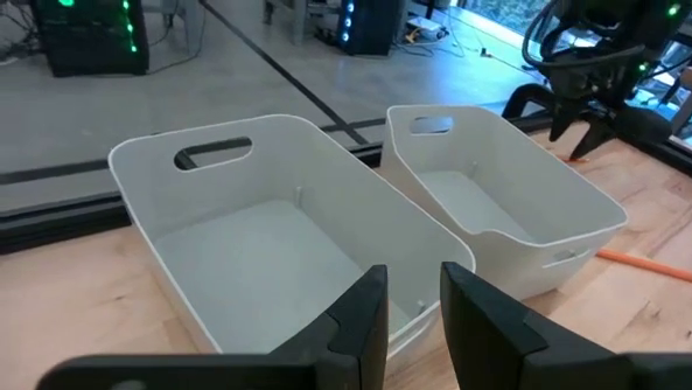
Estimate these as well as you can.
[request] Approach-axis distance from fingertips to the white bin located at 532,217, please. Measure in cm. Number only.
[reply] 27.0
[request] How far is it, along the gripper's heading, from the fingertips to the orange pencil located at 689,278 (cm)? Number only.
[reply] 24.5
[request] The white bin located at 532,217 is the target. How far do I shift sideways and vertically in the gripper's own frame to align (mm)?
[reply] 149 to the right, then 81 down
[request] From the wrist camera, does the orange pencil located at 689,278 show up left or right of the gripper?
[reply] right
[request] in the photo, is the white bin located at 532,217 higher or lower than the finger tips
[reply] higher
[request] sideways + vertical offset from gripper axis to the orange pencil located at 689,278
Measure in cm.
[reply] 31.1 to the right, then 13.9 down
